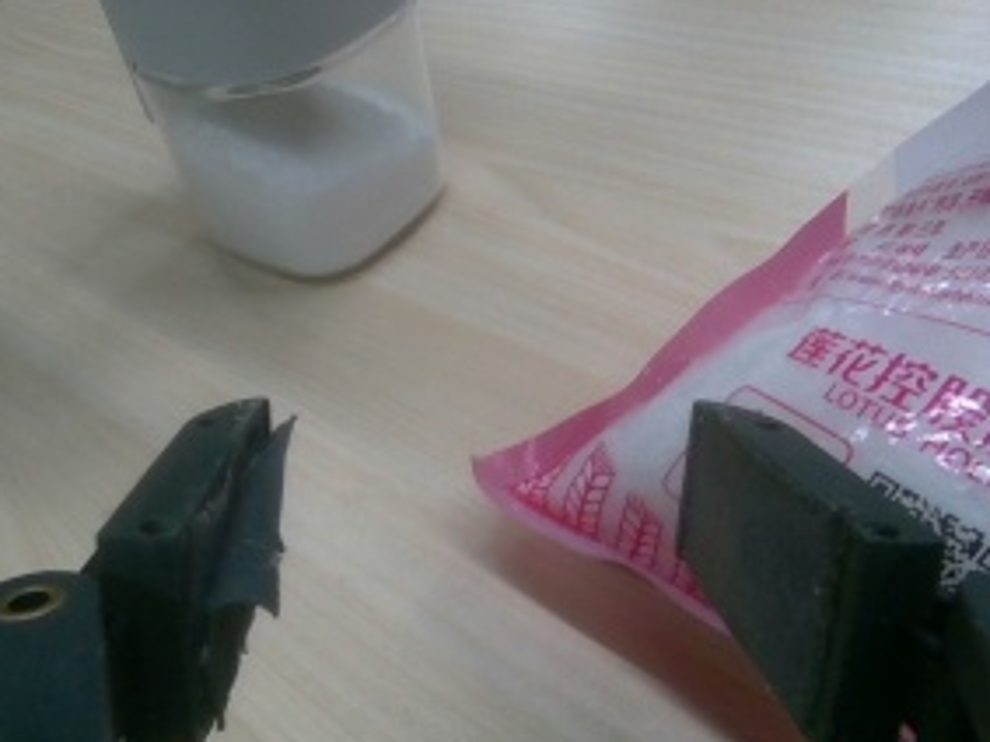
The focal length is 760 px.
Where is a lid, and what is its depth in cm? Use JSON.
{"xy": [211, 33], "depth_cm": 18.2}
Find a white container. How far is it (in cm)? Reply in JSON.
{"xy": [278, 64], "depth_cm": 18.8}
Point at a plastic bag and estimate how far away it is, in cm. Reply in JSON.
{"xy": [932, 334], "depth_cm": 11.5}
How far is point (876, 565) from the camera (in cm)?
6.4
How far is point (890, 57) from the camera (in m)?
0.271
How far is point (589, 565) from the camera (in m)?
0.164
